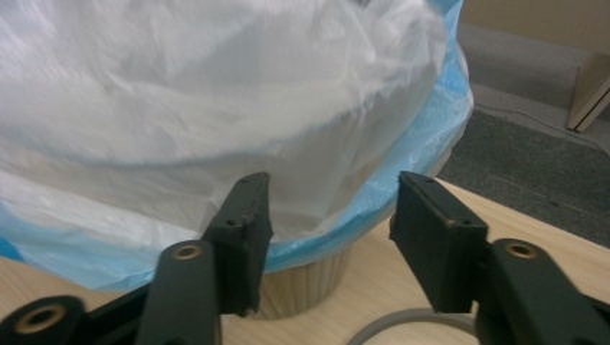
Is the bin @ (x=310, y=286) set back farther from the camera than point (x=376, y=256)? No
